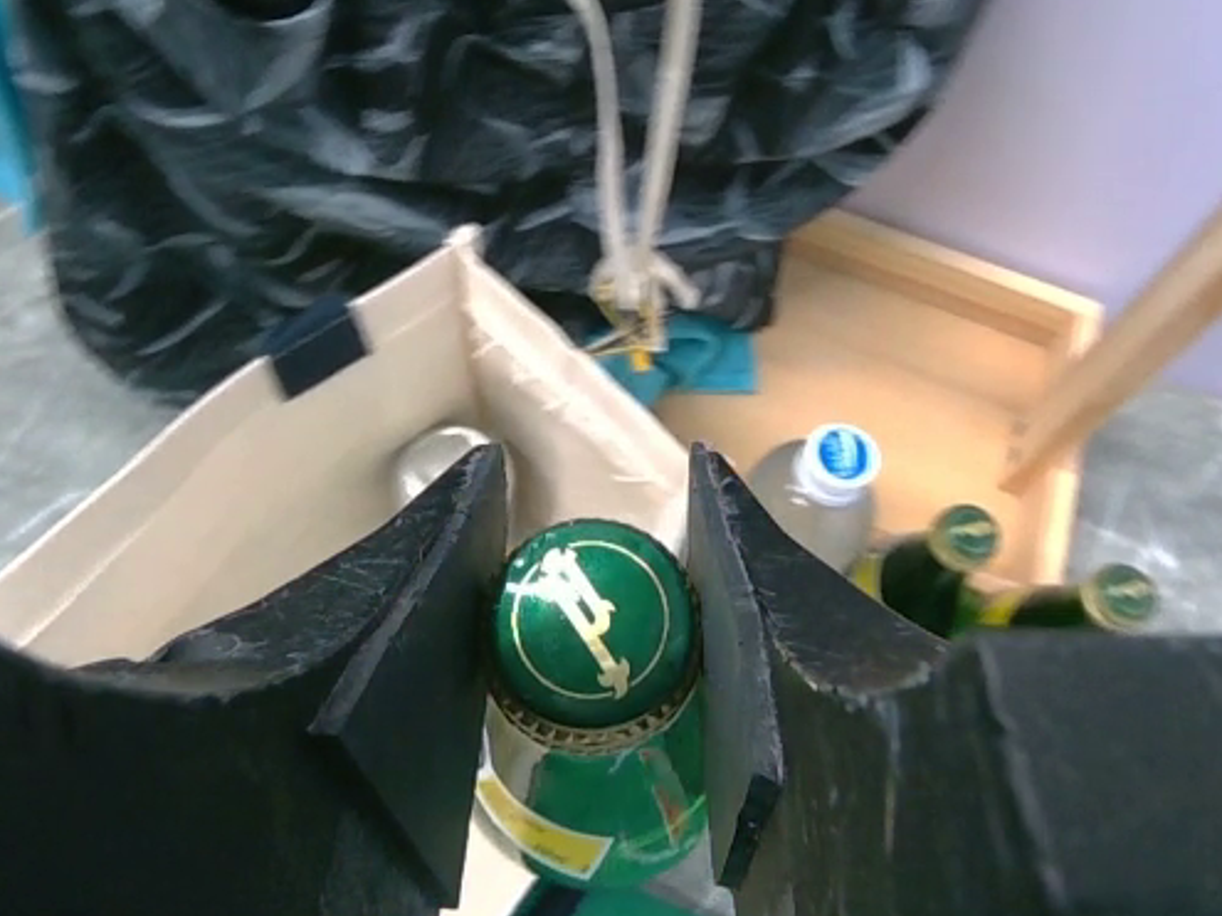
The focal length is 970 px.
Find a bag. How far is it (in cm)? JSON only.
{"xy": [304, 53], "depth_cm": 34.7}
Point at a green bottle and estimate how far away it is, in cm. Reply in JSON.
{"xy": [591, 781], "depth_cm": 12.8}
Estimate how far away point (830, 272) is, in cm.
71.4
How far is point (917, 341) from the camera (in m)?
0.690
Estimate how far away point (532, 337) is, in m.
0.381
